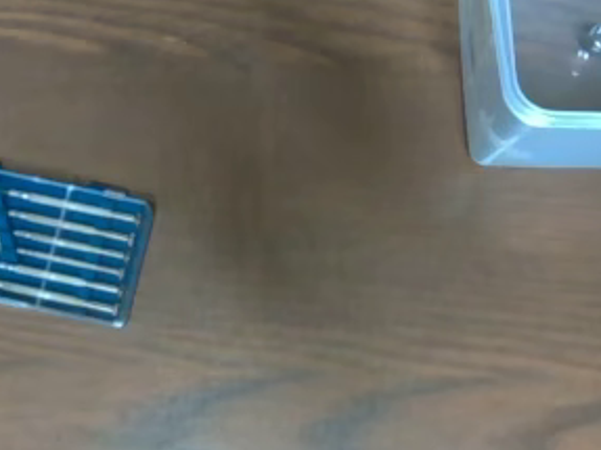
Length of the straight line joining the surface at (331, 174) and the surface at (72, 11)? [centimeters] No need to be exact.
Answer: 18 cm
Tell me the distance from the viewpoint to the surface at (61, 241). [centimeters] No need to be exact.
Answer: 37 cm
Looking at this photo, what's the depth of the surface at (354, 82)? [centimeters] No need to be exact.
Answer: 41 cm
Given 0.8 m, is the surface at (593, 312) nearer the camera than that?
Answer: yes
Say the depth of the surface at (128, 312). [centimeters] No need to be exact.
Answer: 37 cm
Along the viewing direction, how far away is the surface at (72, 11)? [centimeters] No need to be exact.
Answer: 41 cm
